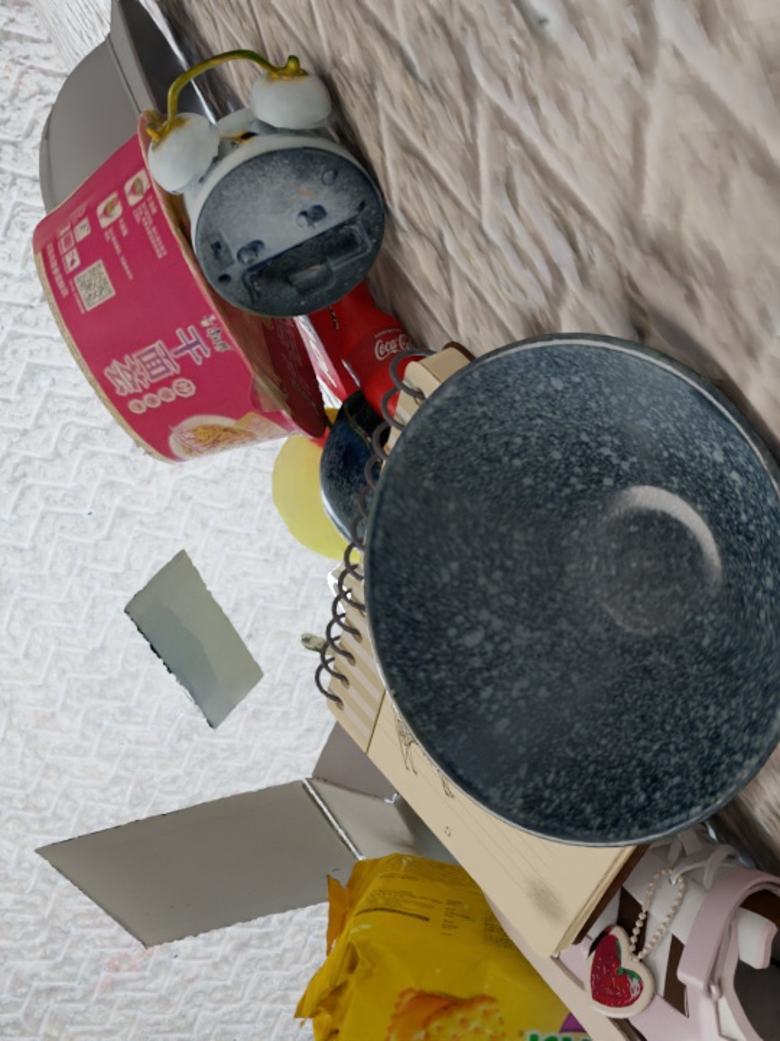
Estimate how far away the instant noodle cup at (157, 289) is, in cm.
66.2
